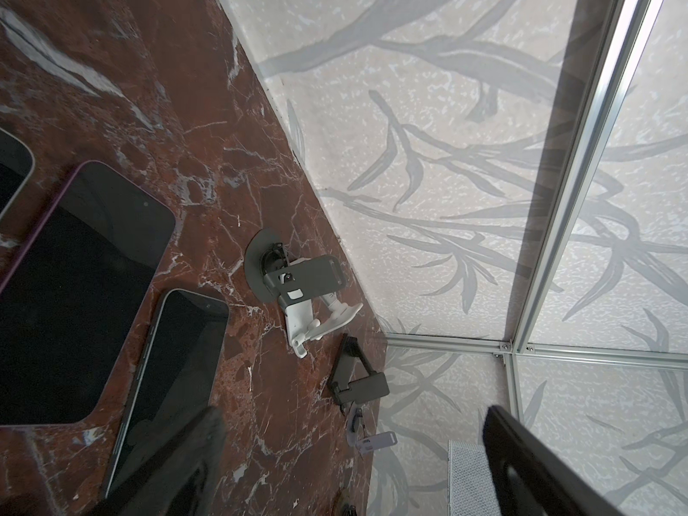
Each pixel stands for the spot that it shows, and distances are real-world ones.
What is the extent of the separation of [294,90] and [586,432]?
0.968 metres

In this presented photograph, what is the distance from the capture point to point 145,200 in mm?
224

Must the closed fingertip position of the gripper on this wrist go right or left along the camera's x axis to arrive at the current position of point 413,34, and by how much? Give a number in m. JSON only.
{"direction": "right", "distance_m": 0.077}

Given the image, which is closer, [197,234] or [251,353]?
[197,234]

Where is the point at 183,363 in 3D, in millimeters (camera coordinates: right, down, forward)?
(-137, 85, 255)

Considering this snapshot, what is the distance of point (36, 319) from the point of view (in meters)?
0.170

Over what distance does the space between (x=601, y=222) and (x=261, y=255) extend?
0.544 metres

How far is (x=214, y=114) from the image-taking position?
299 millimetres

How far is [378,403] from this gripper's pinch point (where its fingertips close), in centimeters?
81.5

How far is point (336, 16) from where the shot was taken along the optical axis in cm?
33.2

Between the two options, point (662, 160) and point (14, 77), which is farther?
point (662, 160)

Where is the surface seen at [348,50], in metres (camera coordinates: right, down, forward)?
(0.006, -0.239, 0.355)

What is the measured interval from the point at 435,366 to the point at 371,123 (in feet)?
2.430

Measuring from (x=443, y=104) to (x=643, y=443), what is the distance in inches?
34.59

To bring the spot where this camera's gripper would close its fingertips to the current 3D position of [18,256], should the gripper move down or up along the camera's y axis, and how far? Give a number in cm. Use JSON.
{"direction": "up", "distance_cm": 5.1}

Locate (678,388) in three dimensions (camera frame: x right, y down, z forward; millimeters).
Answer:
(835, 303, 690)

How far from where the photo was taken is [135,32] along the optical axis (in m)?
0.229

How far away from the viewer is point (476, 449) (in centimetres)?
68.3

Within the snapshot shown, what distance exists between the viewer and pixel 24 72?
6.80 inches

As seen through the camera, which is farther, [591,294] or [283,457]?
[591,294]

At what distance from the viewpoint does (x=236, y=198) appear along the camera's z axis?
1.067ft

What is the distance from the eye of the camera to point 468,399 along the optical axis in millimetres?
825

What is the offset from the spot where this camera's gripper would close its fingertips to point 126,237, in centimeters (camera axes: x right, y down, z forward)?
(-15.8, -6.4, 11.8)

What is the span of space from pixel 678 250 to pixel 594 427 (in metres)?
0.473

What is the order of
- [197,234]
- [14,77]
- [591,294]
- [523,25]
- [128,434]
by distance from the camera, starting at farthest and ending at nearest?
1. [591,294]
2. [523,25]
3. [197,234]
4. [128,434]
5. [14,77]

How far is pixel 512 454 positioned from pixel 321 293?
28.6cm

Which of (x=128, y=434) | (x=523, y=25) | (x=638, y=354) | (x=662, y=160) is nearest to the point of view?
(x=128, y=434)
